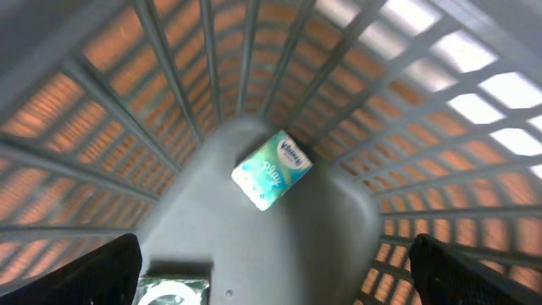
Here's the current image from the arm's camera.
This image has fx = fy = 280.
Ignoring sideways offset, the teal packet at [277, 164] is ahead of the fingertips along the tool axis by 7 inches.
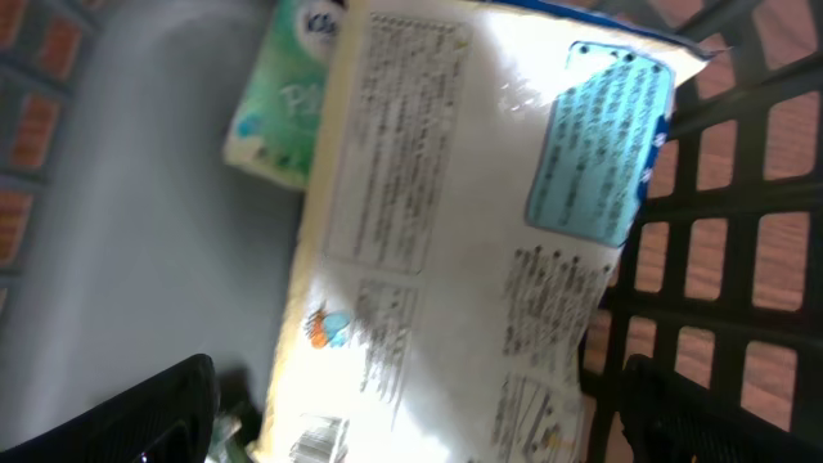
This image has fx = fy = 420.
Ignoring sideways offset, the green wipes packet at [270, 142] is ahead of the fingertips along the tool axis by 3 inches.
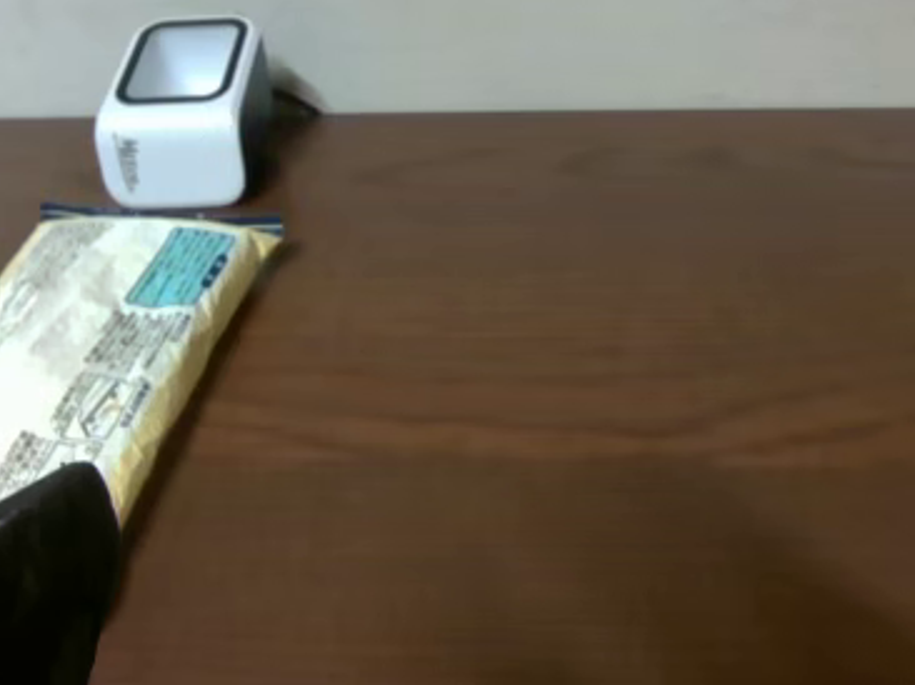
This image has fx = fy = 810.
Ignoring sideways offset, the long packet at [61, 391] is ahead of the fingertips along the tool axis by 7 inches.
